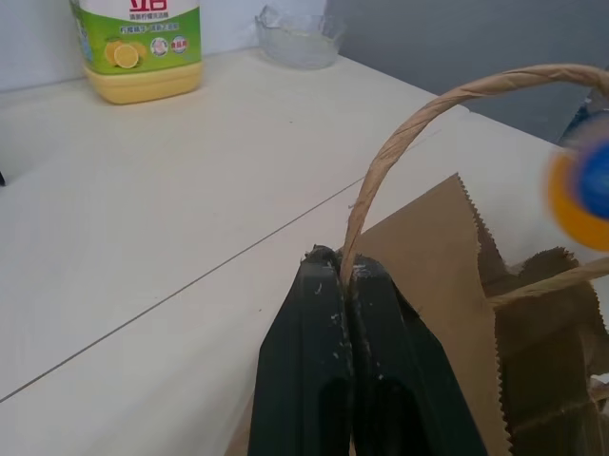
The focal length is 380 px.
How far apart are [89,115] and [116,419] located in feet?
1.20

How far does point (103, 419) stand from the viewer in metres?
0.20

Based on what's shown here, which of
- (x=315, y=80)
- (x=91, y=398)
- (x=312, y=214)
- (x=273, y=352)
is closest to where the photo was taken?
(x=273, y=352)

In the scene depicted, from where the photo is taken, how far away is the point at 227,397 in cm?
22.0

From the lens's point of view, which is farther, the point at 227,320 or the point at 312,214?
the point at 312,214

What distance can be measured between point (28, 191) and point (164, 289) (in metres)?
0.17

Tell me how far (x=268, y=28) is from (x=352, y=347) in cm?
65.1

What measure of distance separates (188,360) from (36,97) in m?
0.41

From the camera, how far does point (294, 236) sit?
32.9 cm

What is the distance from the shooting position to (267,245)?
0.32m

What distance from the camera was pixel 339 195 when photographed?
1.256ft

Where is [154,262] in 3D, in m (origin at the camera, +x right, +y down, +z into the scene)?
(-0.114, 0.025, 0.287)

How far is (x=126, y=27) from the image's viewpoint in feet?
1.34

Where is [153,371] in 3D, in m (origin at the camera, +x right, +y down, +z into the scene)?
(-0.090, 0.086, 0.225)

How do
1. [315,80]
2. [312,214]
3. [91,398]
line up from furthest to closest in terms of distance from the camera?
[315,80], [312,214], [91,398]

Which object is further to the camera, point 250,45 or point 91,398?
point 250,45

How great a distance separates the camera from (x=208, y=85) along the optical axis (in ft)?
1.79

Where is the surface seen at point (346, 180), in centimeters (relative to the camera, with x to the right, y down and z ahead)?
(4.6, -5.4, 40.6)

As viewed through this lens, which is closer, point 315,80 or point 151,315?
point 151,315

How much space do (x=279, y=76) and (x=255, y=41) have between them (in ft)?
0.43

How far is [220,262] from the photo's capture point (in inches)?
11.62

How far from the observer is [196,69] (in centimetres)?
49.9

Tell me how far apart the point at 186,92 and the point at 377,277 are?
514 millimetres
